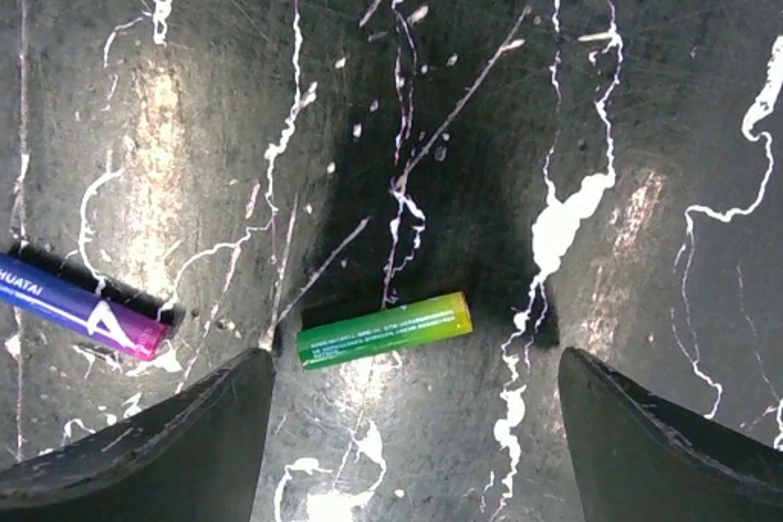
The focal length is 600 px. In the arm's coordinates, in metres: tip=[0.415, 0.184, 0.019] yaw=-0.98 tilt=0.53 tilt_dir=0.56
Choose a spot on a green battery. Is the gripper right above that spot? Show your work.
Green battery: pixel (435, 319)
Spot straight below the gripper: (417, 349)
Error right in the picture ~ 0.005 m
Error up in the picture ~ 0.012 m
Picture right, in the arm's axes = (cos(yaw), sin(yaw)) = (cos(-0.98), sin(-0.98)) = (0.557, -0.830)
Picture up, in the arm's axes = (-sin(yaw), cos(yaw)) = (0.830, 0.557)
Move = error right * picture right + error up * picture up = 0.005 * (0.557, -0.830) + 0.012 * (0.830, 0.557) = (0.013, 0.003) m
Target = tip + move = (0.415, 0.184) + (0.013, 0.003) = (0.428, 0.187) m
Length of the move = sqrt(0.013**2 + 0.003**2) = 0.013 m
Lined up (within 0.02 m)? 0.013 < 0.02, so yes
